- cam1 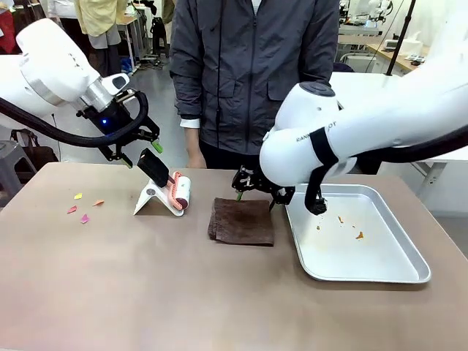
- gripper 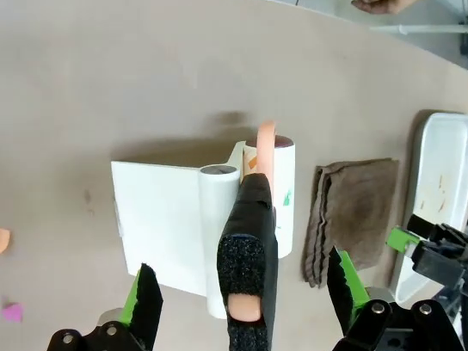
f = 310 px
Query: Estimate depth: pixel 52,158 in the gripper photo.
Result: 21.2 cm.
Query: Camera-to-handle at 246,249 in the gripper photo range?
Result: 12.3 cm.
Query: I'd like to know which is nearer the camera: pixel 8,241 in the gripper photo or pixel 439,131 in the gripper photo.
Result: Pixel 8,241 in the gripper photo.
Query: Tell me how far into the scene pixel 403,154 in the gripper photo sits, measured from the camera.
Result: 44.5 cm.
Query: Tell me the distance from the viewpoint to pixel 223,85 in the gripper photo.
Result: 27.0 cm.
